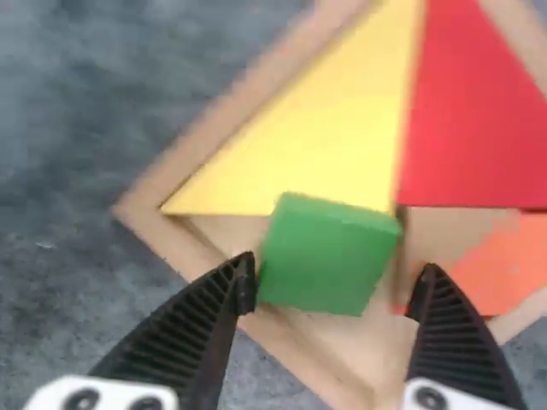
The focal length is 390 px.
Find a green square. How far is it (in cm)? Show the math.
Pixel: (325, 257)
Edges: (262, 244), (384, 270)
Apparent size = sqrt((384 - 262)**2 + (270 - 244)**2) = 125 px
Physical size ~ 3.7 cm
Depth = focal length * physical size / apparent size = 390 * 3.7 / 125 = 11.5 cm
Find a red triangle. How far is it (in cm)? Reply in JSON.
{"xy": [470, 120], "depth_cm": 11.1}
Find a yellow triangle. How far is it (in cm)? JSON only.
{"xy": [325, 137], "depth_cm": 11.4}
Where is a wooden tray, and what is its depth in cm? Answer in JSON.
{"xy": [197, 153], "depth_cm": 11.2}
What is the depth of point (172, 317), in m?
0.093
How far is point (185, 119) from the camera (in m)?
0.118
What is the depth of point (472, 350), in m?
0.085
